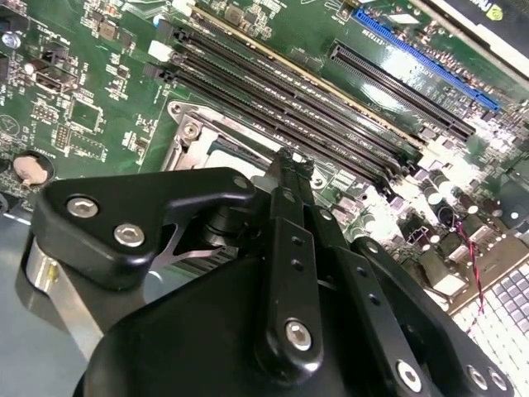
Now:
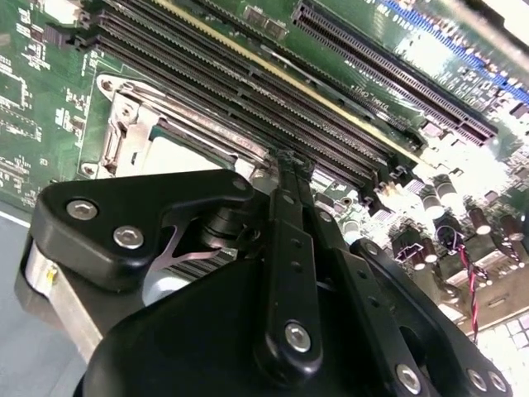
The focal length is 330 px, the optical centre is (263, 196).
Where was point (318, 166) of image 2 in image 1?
[344, 167]
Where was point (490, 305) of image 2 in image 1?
[486, 271]
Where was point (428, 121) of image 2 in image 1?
[424, 127]
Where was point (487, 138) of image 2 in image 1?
[469, 136]
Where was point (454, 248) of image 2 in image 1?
[453, 225]
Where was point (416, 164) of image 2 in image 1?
[419, 159]
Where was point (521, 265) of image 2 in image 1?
[504, 236]
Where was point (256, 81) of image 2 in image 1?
[299, 102]
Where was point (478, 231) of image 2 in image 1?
[469, 210]
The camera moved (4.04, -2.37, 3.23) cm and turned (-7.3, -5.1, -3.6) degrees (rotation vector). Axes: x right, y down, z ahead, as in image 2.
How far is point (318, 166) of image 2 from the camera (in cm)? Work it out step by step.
In image 1: (344, 167)
Lens distortion: small
With the camera's turn undone = (344, 167) rotated by (7.3, 5.1, 3.6) degrees = (381, 129)
Disparity in x = 381 − 318 = 63 px
Pixels from centre = 381 − 263 = 118 px
Depth = (focal length × move right − pixels from centre × move ahead) / disparity = (330 × 4.04 − 118 × 3.23) / 63 = (1333.2 − 381.14) / 63 = 952.06 / 63 = 15.1 cm
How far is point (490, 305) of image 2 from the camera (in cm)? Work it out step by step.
In image 1: (486, 271)
Lens distortion: small
With the camera's turn undone = (486, 271) rotated by (7.3, 5.1, 3.6) degrees = (521, 247)
Disparity in y = 247 − 305 = -58 px
Pixels from centre = 247 − 196 = 51 px
Depth = (focal length × move down − pixels from centre × move ahead) / disparity = (330 × (-2.37) − 51 × 3.23) / (-58) = (-782.1 − 164.73) / (-58) = -946.83 / (-58) = 16.3 cm
